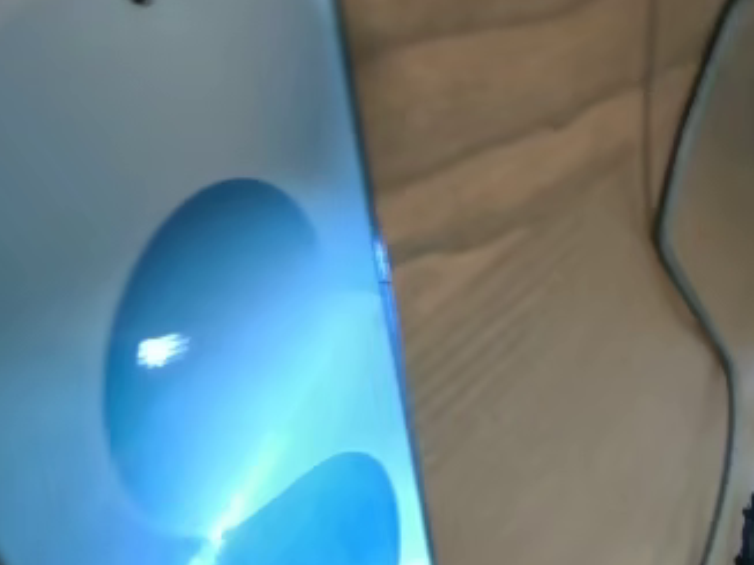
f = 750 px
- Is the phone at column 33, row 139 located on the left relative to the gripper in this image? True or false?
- True.
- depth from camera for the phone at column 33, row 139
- Around 8 centimetres.
